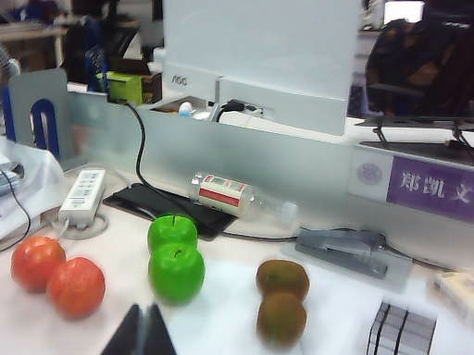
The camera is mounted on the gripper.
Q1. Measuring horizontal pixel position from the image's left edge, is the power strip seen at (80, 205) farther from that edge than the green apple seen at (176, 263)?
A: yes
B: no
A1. B

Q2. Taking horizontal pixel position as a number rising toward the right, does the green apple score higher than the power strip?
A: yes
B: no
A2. A

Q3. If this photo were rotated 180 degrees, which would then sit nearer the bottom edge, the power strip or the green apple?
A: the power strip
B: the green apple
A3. A

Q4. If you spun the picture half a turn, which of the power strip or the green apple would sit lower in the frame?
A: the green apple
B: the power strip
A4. B

